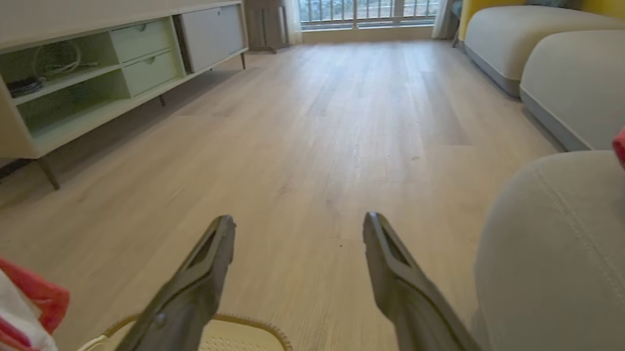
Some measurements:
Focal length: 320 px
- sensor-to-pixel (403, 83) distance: 2.11 metres
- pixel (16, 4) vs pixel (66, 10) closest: pixel (16, 4)
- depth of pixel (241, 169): 1.24 metres
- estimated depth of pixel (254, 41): 3.54 metres
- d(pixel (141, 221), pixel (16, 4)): 1.18 metres
